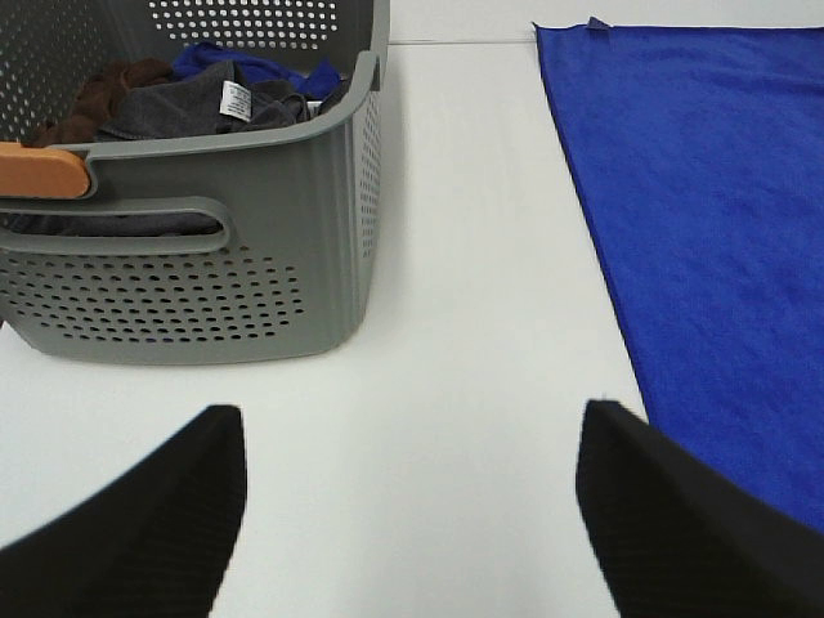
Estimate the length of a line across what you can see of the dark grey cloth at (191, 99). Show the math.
Real size ≈ 14.0 cm
Edge pixels: (120, 107), (294, 90)
Size in pixels = √((294 − 120)² + (107 − 90)²) = 175 px
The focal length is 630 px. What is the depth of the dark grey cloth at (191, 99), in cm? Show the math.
Distance from the camera = focal length × real size ÷ size in pixels = 630 × 14.0 ÷ 175 = 50.4 cm
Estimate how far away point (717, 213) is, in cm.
51.7
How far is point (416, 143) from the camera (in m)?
0.575
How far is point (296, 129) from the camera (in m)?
0.277
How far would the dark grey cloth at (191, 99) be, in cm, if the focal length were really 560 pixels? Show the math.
Distance from the camera = focal length × real size ÷ size in pixels = 560 × 14.0 ÷ 175 = 44.8 cm
